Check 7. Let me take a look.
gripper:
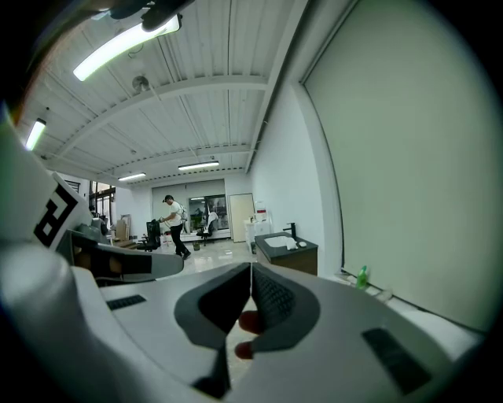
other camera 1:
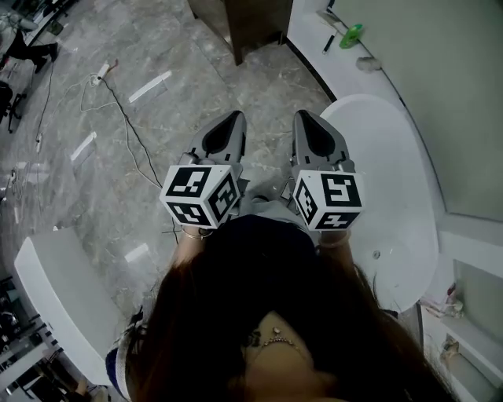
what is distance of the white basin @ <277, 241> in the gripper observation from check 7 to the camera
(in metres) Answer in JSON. {"estimate_m": 1.44}
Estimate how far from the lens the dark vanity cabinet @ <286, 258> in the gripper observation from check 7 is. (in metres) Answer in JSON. {"estimate_m": 0.88}
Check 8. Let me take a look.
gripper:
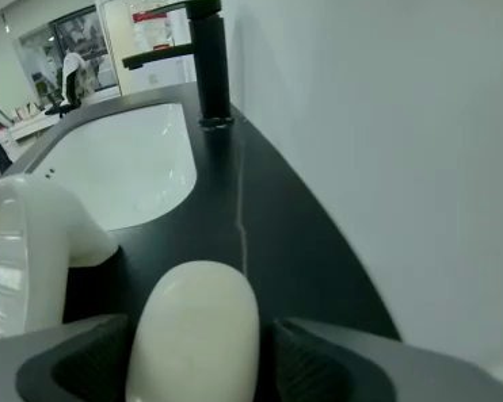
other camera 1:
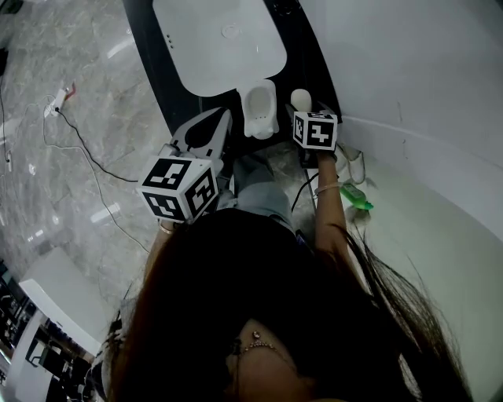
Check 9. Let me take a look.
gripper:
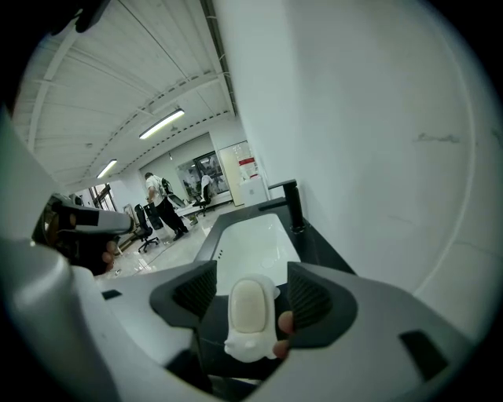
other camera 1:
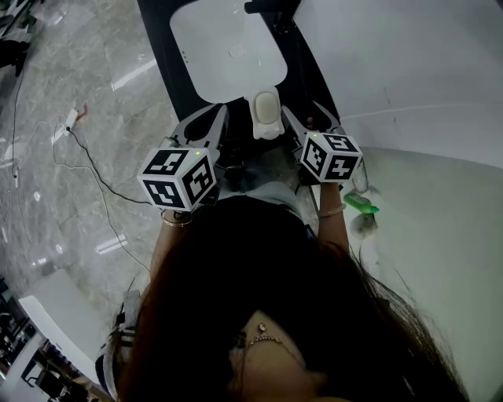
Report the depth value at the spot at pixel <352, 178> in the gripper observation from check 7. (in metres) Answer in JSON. {"estimate_m": 0.73}
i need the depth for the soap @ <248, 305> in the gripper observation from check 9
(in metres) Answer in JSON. {"estimate_m": 0.15}
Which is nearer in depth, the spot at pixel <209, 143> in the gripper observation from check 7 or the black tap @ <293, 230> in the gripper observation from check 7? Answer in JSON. {"estimate": "black tap @ <293, 230> in the gripper observation from check 7"}
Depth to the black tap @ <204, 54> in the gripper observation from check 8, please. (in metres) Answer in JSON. {"estimate_m": 0.24}
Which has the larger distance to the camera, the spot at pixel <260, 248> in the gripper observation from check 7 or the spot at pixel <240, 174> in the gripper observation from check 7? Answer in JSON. {"estimate": "spot at pixel <240, 174> in the gripper observation from check 7"}
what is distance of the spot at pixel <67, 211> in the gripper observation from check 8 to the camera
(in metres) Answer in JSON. {"estimate_m": 0.09}
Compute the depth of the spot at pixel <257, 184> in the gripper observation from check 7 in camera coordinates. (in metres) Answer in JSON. {"estimate_m": 3.39}
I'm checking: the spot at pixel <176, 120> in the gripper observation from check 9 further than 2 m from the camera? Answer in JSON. {"estimate": true}
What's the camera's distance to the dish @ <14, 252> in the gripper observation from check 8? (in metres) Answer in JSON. {"estimate_m": 0.05}
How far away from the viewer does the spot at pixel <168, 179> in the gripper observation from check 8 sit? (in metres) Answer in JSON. {"estimate_m": 0.41}
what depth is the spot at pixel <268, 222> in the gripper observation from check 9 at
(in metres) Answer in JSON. {"estimate_m": 0.62}
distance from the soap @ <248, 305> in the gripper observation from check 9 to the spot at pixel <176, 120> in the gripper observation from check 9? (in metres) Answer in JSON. {"estimate_m": 3.69}
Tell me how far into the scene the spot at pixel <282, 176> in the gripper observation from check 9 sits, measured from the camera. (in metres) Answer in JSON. {"estimate_m": 0.63}
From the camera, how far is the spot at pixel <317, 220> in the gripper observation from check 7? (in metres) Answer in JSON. {"estimate_m": 0.94}
